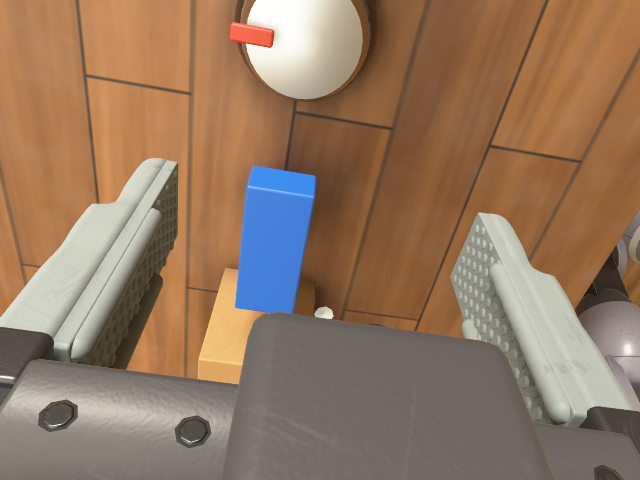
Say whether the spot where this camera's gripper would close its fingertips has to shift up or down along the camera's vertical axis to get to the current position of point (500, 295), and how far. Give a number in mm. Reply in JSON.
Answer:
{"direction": "down", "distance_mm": 20}

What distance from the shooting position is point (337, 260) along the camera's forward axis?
51.5cm

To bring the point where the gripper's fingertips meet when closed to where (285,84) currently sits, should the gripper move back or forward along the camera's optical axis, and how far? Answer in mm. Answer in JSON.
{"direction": "forward", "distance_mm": 203}

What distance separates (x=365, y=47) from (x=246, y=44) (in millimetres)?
87

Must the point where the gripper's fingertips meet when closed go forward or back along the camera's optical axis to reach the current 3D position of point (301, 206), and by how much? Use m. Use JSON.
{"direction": "forward", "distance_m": 0.192}

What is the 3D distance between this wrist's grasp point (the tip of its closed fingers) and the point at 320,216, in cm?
32.6

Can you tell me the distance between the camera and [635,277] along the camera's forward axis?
1.455m

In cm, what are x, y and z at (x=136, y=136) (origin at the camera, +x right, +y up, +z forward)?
(-16.8, 9.5, 43.9)

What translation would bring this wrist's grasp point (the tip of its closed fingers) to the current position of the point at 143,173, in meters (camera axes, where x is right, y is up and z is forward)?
(-0.051, 0.013, -0.023)

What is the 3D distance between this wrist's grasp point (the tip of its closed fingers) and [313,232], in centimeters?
33.7

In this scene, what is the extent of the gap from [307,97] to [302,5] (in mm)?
64

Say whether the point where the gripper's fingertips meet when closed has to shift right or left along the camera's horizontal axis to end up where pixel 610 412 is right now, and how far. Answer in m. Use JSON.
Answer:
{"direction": "right", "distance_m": 0.054}

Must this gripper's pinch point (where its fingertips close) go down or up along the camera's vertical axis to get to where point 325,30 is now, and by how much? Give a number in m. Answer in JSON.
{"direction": "up", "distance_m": 0.142}

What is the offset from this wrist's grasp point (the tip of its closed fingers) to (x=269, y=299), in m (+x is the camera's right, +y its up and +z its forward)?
(-0.044, -0.055, 0.244)

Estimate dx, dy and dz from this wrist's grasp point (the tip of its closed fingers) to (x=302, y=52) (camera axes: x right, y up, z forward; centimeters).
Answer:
(-1.4, 12.9, 18.7)

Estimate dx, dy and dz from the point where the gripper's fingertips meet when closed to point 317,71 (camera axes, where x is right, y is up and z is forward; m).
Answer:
(-0.003, 0.119, 0.195)

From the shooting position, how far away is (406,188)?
46.4 cm

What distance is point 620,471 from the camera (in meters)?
0.072

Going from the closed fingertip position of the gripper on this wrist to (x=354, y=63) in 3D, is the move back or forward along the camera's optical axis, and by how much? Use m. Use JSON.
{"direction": "forward", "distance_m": 0.194}

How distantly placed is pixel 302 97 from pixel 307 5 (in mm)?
65
